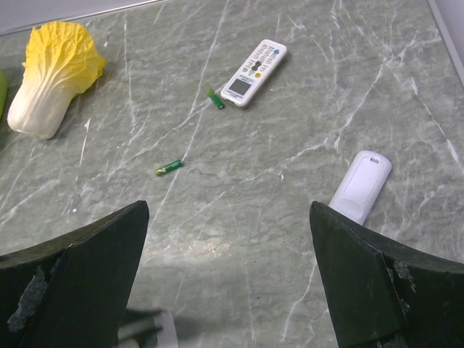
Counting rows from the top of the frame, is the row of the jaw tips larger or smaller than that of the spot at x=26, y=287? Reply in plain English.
The row number is smaller for the jaw tips.
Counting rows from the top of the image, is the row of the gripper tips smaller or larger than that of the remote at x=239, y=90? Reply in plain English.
The row number is larger for the gripper tips.
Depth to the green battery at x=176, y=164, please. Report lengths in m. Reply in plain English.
It's about 0.434 metres away.
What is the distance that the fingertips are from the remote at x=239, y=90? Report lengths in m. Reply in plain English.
0.330 metres, roughly.
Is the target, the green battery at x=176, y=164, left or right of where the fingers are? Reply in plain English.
Left, judging by the image.
